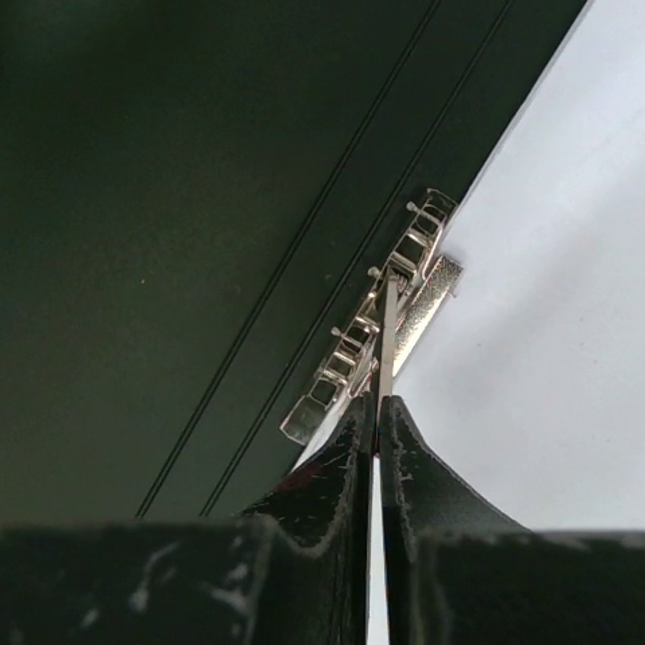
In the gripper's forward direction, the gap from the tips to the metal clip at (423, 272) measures 6.0cm.
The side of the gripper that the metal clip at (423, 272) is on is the right.
